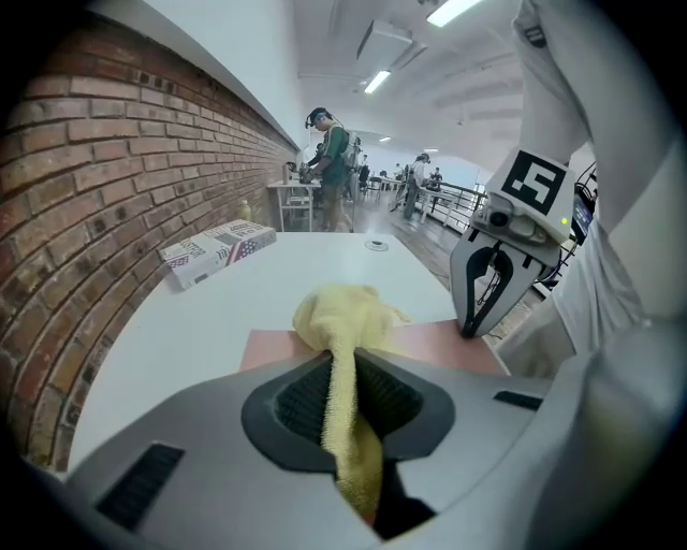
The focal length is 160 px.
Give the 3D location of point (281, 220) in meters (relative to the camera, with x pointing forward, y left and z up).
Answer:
(1.864, 0.738, 0.626)

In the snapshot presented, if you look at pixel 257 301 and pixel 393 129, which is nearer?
pixel 257 301

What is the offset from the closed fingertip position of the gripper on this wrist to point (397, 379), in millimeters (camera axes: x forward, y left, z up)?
(-44, -18, 2)

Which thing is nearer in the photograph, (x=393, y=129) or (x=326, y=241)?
(x=326, y=241)

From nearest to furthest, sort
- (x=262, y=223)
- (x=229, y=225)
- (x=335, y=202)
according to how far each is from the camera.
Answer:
(x=229, y=225)
(x=262, y=223)
(x=335, y=202)

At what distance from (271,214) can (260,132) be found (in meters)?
0.897

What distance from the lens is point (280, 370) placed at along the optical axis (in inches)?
2.99

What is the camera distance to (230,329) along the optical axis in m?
0.186

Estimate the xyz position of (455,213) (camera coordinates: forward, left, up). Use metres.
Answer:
(3.560, -2.946, 1.522)

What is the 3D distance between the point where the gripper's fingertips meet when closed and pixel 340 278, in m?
0.196

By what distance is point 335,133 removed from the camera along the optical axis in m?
1.395

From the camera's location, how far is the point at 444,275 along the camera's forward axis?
187.6 centimetres

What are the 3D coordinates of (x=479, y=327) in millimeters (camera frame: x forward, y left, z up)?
(124, -133, -54)

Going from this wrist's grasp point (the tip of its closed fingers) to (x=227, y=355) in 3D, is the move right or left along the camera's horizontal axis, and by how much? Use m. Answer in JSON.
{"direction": "left", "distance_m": 0.145}

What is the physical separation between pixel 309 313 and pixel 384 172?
16.406 ft

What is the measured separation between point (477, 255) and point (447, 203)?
4821 millimetres

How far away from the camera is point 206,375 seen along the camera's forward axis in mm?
130

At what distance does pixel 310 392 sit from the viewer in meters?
0.075

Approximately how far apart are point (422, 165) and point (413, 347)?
13.967ft

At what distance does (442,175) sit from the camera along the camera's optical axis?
373.8 centimetres

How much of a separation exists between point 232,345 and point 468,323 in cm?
26.6

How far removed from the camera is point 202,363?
0.140 metres

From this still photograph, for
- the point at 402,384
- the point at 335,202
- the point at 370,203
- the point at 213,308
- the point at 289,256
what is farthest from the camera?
the point at 370,203

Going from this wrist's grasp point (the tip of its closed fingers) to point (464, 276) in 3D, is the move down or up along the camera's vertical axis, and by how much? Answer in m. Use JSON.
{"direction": "up", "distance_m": 0.048}

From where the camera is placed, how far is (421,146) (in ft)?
11.582

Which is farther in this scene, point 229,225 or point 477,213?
point 229,225

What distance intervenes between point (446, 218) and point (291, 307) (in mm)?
4401
